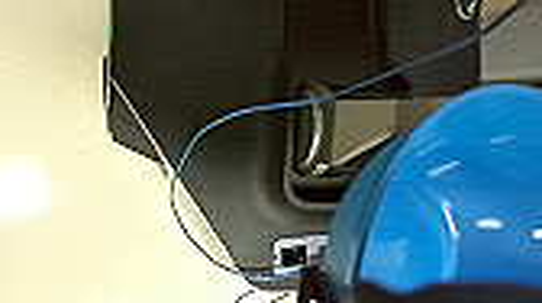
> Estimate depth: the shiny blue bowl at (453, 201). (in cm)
18.3
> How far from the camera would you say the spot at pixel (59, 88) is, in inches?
23.8
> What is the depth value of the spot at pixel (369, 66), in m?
0.516
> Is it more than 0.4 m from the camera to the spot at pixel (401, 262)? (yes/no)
No.
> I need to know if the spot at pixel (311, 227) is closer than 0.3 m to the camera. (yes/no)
No.
